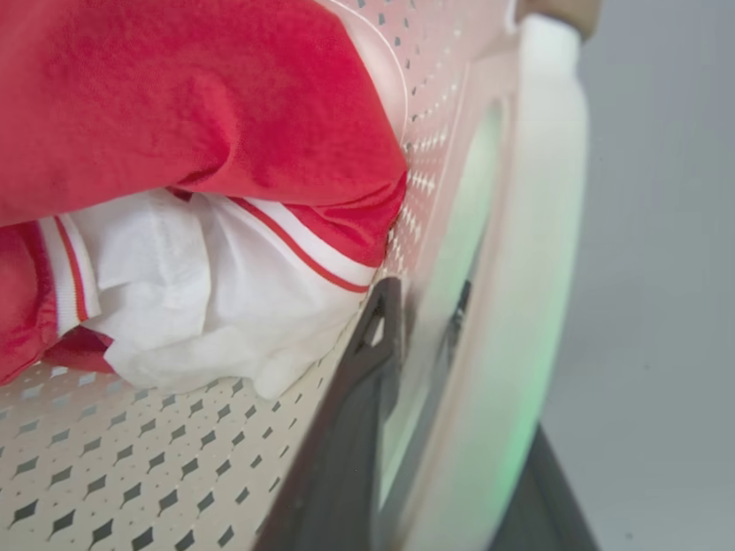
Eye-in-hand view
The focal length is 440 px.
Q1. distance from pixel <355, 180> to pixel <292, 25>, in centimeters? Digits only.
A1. 6.8

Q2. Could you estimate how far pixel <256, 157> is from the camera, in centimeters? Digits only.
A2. 17.1

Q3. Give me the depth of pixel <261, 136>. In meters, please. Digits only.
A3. 0.172

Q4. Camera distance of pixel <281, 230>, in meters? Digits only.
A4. 0.192

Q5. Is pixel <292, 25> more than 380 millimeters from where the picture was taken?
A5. No

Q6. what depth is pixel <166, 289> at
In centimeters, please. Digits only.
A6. 19.1

